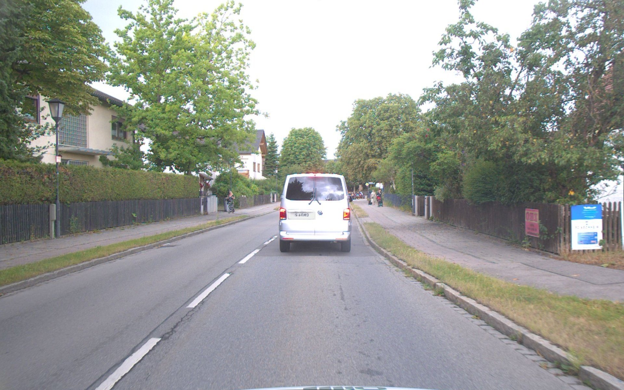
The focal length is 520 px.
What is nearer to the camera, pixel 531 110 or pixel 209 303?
pixel 209 303

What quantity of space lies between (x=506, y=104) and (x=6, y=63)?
14.6 metres

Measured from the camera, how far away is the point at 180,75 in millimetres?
30509

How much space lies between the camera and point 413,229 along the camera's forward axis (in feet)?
63.5

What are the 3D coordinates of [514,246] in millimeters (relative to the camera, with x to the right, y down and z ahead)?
(4760, 1256, 12626)

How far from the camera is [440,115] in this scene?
13408 millimetres

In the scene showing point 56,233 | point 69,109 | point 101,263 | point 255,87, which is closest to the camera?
point 101,263

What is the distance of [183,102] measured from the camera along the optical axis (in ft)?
99.6

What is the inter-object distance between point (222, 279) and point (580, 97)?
7.75 metres

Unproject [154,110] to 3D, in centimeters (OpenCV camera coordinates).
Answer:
(-939, -447, 3034)

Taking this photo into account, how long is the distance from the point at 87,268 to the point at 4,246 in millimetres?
4427

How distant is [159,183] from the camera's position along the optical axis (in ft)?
83.6

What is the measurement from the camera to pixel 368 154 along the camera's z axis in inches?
2583

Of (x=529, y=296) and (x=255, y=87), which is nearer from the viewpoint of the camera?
(x=529, y=296)

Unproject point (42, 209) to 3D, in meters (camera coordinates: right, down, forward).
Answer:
(-8.34, 0.51, 15.95)

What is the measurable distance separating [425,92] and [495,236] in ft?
14.4

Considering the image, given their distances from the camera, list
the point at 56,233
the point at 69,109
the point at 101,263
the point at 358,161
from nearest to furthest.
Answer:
the point at 101,263 → the point at 56,233 → the point at 69,109 → the point at 358,161

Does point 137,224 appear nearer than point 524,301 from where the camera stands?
No

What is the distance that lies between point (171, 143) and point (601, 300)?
26.6 meters

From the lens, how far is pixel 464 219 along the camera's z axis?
1881cm

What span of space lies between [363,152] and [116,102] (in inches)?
1415

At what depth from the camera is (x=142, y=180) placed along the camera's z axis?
77.1ft

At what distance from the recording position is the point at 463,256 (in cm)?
1107
